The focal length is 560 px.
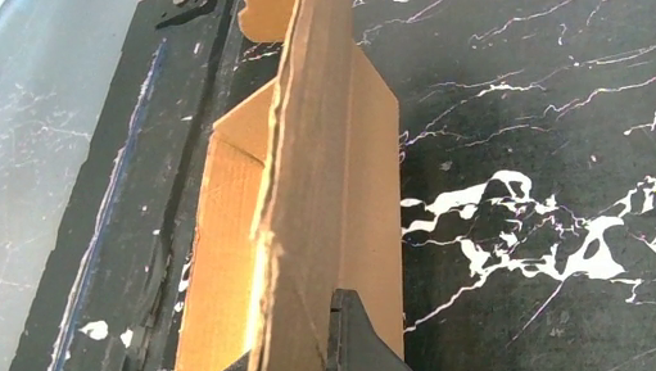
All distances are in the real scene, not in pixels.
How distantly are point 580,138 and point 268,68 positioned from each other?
228 mm

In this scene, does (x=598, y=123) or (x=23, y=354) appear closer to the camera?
(x=598, y=123)

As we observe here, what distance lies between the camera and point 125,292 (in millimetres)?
379

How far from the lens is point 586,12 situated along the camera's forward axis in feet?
0.918

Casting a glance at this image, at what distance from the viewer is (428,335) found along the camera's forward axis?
242 mm

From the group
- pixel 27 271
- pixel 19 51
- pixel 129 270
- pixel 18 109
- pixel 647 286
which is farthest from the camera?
pixel 19 51

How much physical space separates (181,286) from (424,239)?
0.162 m

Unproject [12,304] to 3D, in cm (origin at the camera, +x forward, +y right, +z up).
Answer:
(44.2, -24.9, -9.5)

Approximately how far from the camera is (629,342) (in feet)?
0.646

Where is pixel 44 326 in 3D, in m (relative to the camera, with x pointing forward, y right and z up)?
(0.403, -0.205, -0.103)

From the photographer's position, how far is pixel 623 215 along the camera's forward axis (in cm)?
22.2

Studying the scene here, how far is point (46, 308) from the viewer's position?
0.412 m

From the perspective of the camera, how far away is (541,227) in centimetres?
23.8

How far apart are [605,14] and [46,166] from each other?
1.536 feet

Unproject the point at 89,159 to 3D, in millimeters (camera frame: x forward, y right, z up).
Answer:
(482, -201, 21)

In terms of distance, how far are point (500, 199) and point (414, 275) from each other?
53 millimetres

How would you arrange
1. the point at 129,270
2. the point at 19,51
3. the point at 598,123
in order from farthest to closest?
the point at 19,51 → the point at 129,270 → the point at 598,123

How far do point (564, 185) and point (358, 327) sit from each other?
6.61 inches

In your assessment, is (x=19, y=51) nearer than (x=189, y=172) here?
No

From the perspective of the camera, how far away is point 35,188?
0.512 metres

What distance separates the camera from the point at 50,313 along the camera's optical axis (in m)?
0.406

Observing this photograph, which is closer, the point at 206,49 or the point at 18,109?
the point at 206,49

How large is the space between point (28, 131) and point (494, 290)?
51.6 centimetres
